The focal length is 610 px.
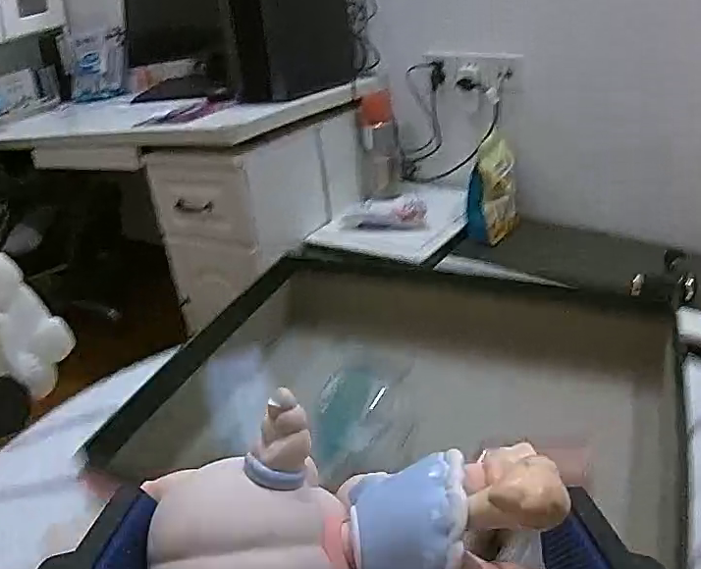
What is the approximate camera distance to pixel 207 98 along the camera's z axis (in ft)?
4.801

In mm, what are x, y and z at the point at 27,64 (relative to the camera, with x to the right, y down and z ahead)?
(-1351, -962, 2190)

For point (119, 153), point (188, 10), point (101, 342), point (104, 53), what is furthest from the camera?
point (104, 53)

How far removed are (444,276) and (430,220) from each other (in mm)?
952

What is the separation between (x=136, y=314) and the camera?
2035 mm

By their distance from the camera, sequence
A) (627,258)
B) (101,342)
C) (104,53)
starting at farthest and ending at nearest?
1. (104,53)
2. (101,342)
3. (627,258)

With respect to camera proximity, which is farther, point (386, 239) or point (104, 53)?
point (104, 53)

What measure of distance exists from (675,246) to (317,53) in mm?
933

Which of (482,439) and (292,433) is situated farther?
(482,439)

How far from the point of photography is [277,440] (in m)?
0.103

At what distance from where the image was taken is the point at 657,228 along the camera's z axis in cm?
125.4

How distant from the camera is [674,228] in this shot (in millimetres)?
1228

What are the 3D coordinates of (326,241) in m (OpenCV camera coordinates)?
(-0.053, -0.094, 1.335)

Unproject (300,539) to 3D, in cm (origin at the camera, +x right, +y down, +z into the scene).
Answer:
(-0.8, 4.2, 9.4)

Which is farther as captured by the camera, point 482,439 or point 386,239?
point 386,239

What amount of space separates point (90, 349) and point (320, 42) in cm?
121.1

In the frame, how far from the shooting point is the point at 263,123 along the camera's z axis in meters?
1.187

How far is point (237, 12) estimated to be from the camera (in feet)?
4.064

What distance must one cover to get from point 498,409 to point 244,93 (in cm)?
115.1

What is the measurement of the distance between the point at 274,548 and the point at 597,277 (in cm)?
116.0

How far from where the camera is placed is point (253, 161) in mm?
1191

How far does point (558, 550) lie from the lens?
0.095 meters

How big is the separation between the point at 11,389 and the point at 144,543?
10.1cm
